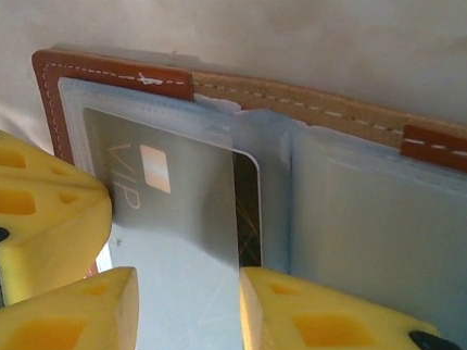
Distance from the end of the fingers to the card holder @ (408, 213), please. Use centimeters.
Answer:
4.7 cm
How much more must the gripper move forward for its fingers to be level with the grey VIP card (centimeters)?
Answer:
1.4 cm
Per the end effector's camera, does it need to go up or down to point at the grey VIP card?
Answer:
up
